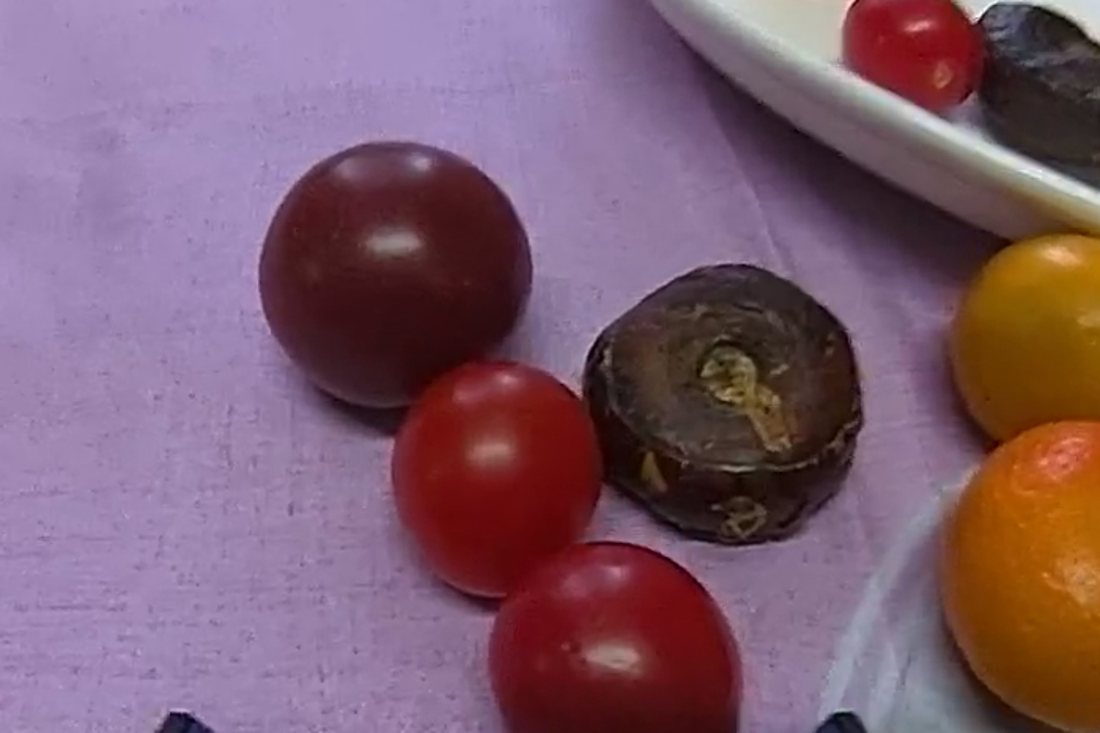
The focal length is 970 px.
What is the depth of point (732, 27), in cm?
15.3
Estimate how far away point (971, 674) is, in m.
0.127
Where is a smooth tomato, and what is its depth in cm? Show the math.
Pixel: (616, 674)
Endpoints: (501, 713), (734, 635)
Apparent size = sqrt((734 - 501)^2 + (713 - 635)^2) = 246 px
True size: about 2.8 cm
Distance from the camera = focal length * true size / apparent size = 970 * 2.8 / 246 = 11.0 cm
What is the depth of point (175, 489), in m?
0.146
